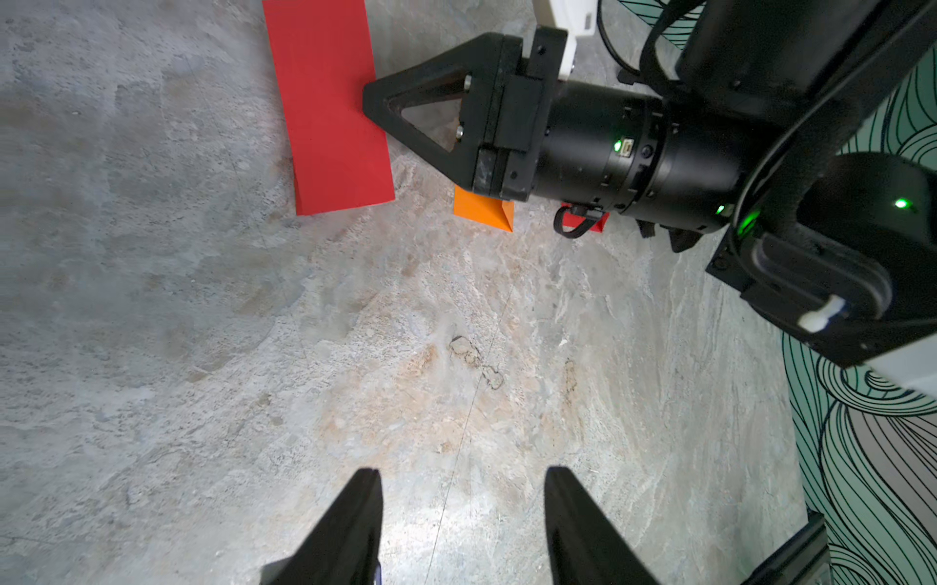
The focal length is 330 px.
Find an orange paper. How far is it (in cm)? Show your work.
Pixel: (499, 220)
Endpoints: (454, 201), (513, 217)
Size in the image = sqrt((513 - 454)**2 + (217 - 201)**2) = 61 px
Real size ~ 5.4 cm
Distance from the camera = focal length * real size / size in the image = 330 * 5.4 / 61 = 29.2 cm
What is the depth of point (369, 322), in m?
0.223
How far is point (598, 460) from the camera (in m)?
0.313
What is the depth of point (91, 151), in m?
0.169
